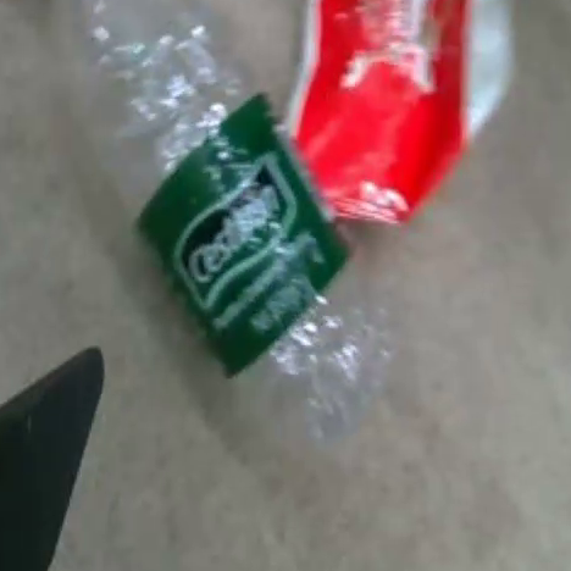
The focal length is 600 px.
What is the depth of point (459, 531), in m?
0.289
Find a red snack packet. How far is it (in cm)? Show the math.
Pixel: (383, 114)
Edges: (306, 32), (508, 66)
Apparent size = √((508 − 306)² + (66 − 32)²) = 205 px
Physical size ≈ 9.3 cm
Distance = focal length × physical size ÷ apparent size = 600 × 9.3 ÷ 205 = 27.2 cm
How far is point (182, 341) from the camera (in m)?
0.229
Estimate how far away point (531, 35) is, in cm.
40.9
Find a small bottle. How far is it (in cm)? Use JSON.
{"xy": [217, 190], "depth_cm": 19.4}
